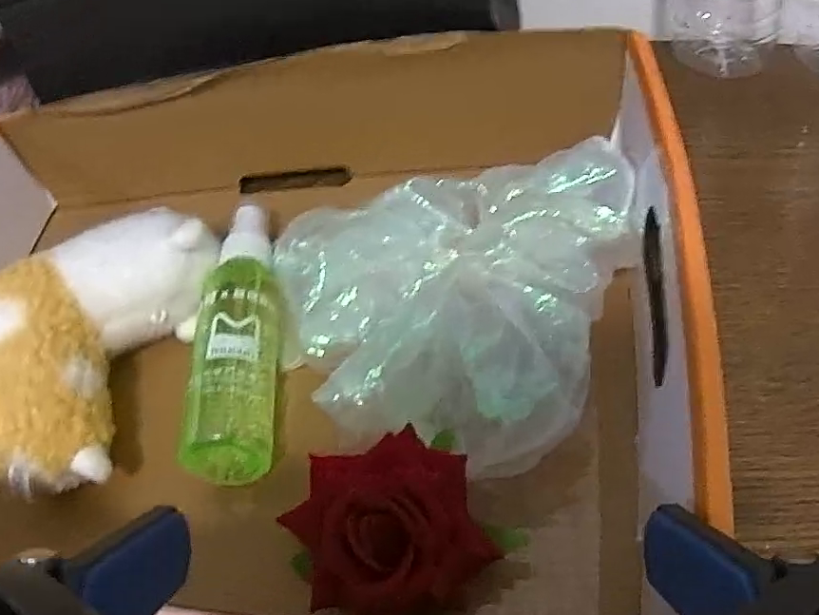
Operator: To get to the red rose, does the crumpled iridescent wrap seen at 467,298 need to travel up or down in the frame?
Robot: Down
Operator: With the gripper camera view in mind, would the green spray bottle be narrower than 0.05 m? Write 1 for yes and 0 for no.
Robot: 1
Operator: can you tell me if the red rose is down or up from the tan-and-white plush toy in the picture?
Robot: Down
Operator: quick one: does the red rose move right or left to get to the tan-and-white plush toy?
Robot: Left
